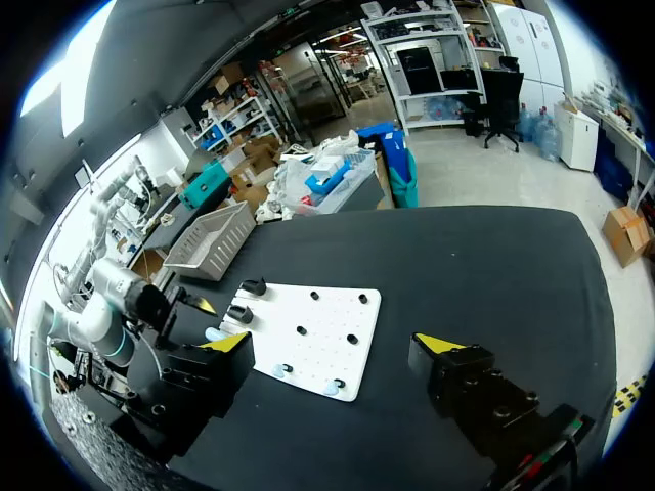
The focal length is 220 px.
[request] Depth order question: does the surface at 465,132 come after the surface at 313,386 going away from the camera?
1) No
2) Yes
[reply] 2)
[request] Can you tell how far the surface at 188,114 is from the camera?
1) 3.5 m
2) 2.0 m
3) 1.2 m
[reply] 1)
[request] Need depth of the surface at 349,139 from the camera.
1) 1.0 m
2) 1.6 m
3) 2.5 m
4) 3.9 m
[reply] 1)
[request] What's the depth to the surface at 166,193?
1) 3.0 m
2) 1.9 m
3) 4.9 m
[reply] 1)
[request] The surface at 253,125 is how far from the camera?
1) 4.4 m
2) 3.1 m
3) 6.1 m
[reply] 2)
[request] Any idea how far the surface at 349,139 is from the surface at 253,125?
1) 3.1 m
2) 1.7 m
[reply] 1)
